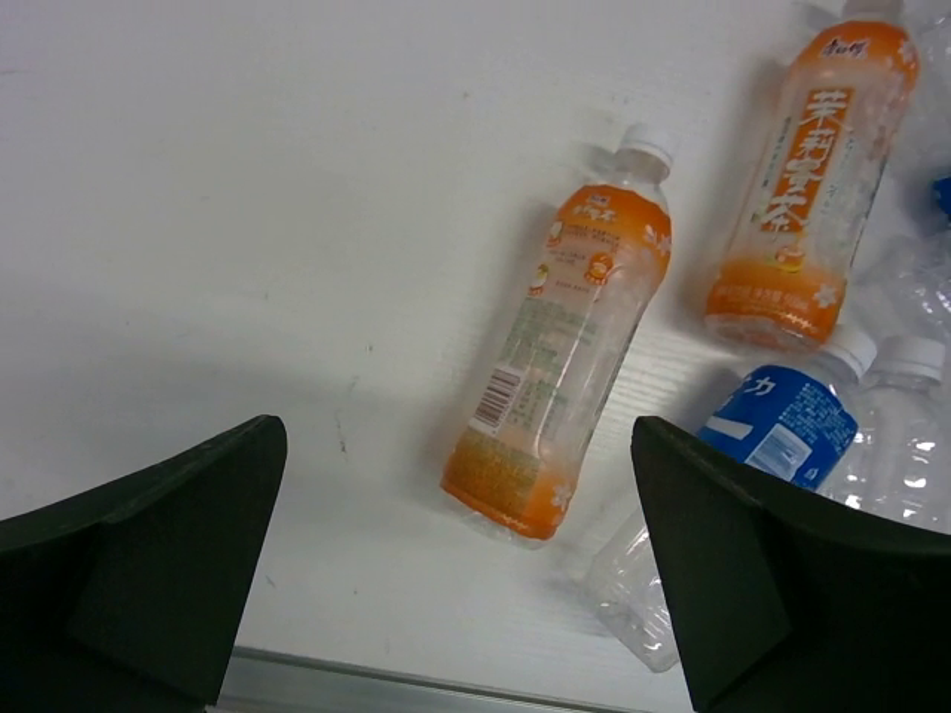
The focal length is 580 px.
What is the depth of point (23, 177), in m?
0.299
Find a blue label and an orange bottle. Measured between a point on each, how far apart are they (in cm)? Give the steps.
Blue label: pixel (780, 424), depth ≈ 28.6 cm
Orange bottle: pixel (777, 293), depth ≈ 28.8 cm
Offset in the image plane ≈ 6.5 cm
Depth offset = 28.8 − 28.6 = 0.2 cm
Straight-line distance = √(offset in the image plane² + depth offset²) = √(6.5² + 0.2²) = 6.5 cm
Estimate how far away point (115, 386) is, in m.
0.300
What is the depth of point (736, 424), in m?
0.297
